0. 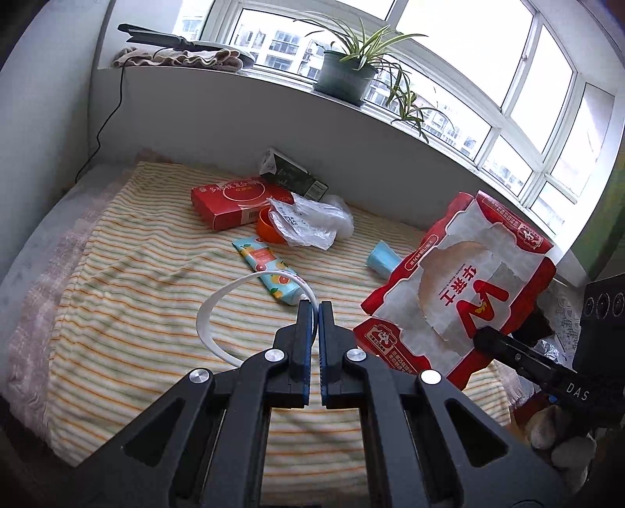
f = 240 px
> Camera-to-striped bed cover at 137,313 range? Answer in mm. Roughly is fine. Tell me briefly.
163 mm or so.
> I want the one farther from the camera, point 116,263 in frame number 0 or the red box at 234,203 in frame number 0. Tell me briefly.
Looks like the red box at 234,203 in frame number 0.
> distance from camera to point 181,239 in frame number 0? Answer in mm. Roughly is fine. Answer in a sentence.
That's 240 mm.
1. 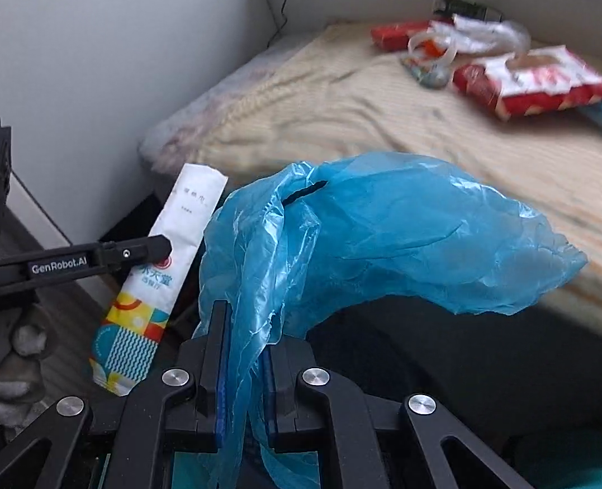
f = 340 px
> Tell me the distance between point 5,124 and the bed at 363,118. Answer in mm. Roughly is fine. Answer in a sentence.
It's about 491 mm.
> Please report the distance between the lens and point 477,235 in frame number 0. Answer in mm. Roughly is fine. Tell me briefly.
Looks like 157 mm.
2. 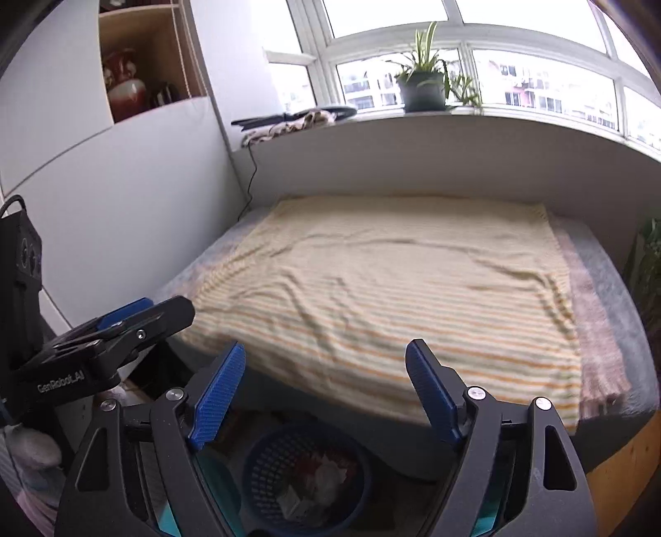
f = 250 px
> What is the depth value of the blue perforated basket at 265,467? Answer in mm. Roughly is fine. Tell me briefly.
Maybe 414 mm.
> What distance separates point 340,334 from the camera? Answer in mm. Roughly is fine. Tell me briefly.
Maybe 238 mm.
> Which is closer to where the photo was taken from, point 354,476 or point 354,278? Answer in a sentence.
I'd say point 354,278.
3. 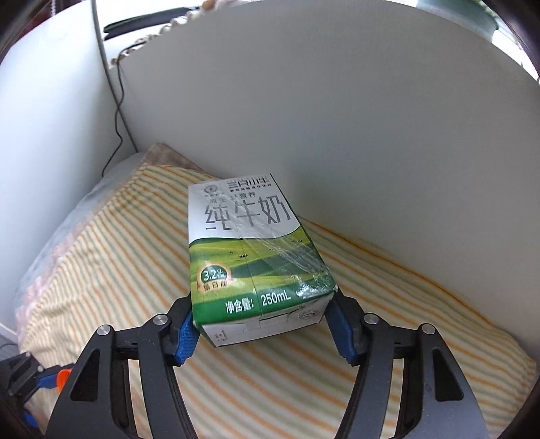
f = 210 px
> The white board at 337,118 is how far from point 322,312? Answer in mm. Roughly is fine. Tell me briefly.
Looks like 103 mm.
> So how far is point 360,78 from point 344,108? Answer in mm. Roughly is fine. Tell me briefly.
approx 21 mm
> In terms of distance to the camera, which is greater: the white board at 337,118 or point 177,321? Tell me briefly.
The white board at 337,118, I'd say.
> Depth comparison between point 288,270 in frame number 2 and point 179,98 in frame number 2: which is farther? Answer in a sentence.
I think point 179,98 in frame number 2.
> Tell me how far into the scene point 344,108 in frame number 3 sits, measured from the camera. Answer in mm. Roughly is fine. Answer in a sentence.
The depth is 93 mm.
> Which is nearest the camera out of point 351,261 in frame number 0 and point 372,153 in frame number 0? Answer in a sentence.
Point 351,261 in frame number 0 is closer.
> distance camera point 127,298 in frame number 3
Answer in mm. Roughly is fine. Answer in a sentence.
Its depth is about 135 mm.
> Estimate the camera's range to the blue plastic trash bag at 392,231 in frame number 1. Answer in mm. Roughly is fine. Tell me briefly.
Roughly 138 mm from the viewpoint.
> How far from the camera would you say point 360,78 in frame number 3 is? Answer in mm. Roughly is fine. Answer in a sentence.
The camera is 75 mm from point 360,78 in frame number 3.
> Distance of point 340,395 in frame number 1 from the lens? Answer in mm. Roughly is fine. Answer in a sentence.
The camera is 74 mm from point 340,395 in frame number 1.
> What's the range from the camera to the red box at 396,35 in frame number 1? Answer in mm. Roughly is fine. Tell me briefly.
Somewhere near 374 mm.
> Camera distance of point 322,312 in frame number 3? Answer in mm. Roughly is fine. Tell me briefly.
Roughly 93 mm.
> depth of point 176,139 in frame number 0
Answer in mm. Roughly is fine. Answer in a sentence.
The camera is 329 mm from point 176,139 in frame number 0.
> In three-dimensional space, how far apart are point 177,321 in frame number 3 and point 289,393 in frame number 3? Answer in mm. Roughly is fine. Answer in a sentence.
I'd say 79 mm.
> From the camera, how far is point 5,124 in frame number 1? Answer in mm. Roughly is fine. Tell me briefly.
Approximately 342 mm.
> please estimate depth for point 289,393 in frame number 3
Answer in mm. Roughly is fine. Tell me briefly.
91 mm or so.
